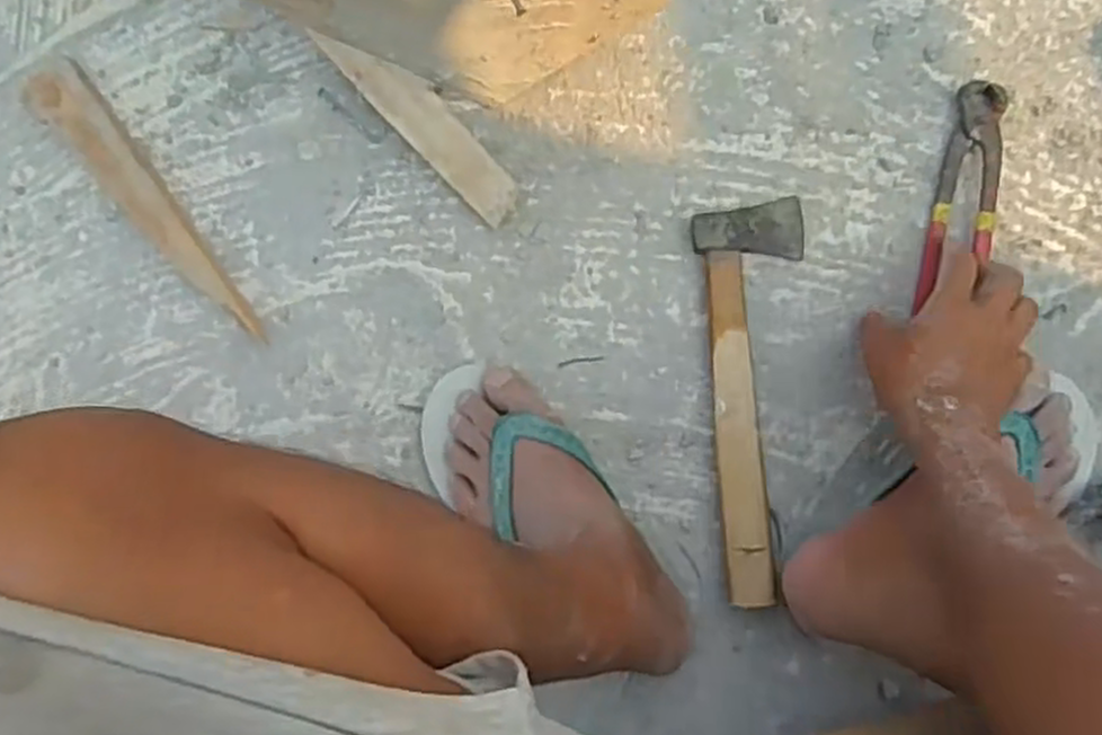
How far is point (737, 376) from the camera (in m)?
0.657
